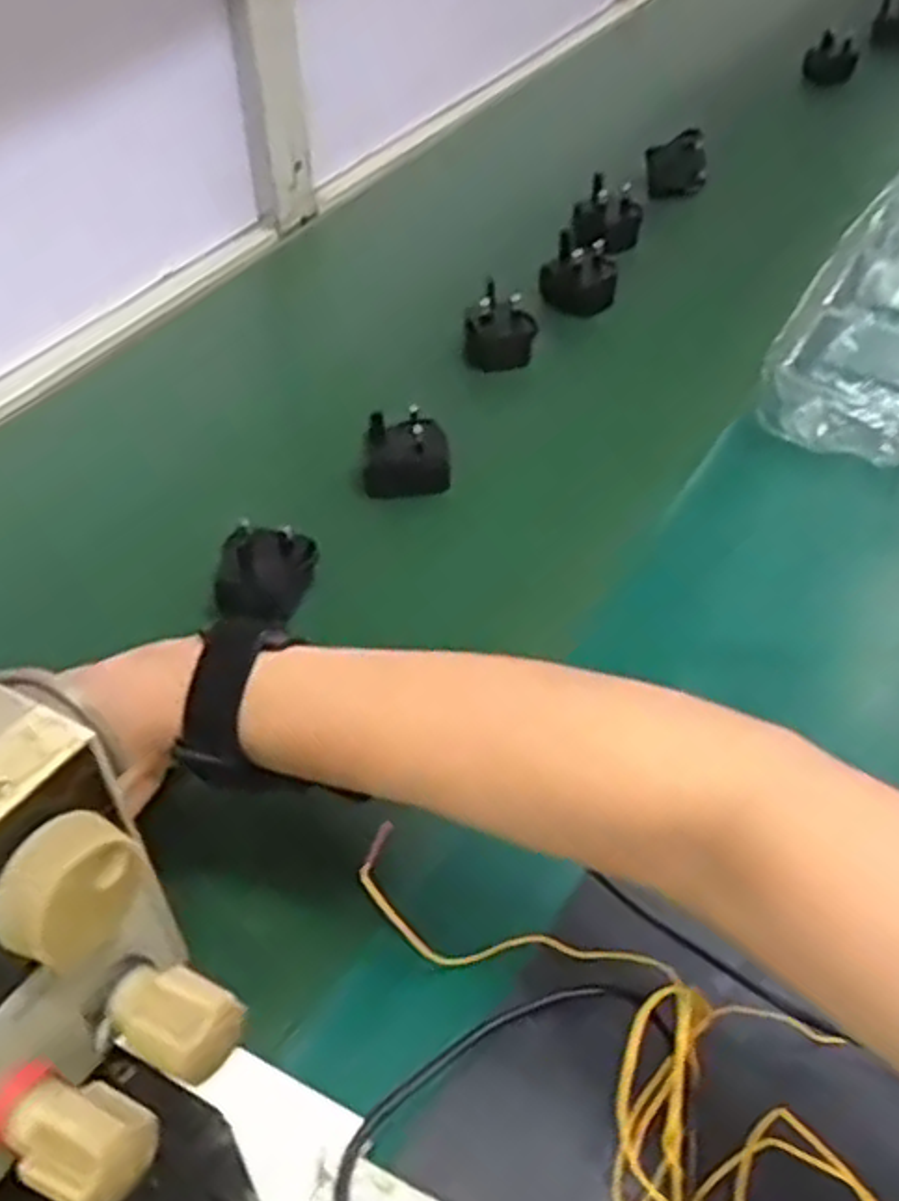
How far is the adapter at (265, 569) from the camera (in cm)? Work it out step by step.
Endpoints: (214, 573), (316, 573)
Physical span ≈ 5.2 cm
Span in pixels = 316 − 214 = 102 px
Focal length ≈ 1070 px
Depth = focal length × physical span ÷ span in pixels = 1070 × 5.2 ÷ 102 = 54.5 cm
